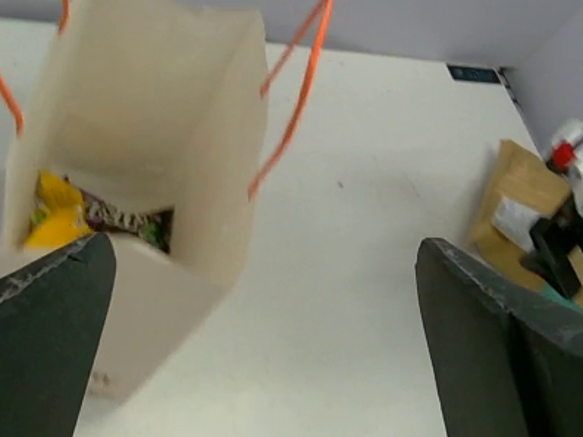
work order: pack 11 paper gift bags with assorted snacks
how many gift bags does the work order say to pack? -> 11 bags
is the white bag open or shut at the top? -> it's open
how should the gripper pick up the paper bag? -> lift it gently by its cord handles and keep it upright so nothing spills out.
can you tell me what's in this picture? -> a white paper bag with orange handles and some colourful packets inside stands on a white table, with a brown item and some other things off to the right and dark gripper fingers at the edges.
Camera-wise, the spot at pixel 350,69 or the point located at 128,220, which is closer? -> The point located at 128,220.
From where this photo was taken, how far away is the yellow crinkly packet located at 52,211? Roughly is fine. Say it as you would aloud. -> Forty-seven centimetres.
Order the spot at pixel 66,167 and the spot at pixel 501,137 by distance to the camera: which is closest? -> The spot at pixel 66,167.
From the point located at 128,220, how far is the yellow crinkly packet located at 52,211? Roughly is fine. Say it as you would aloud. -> Seven centimetres.
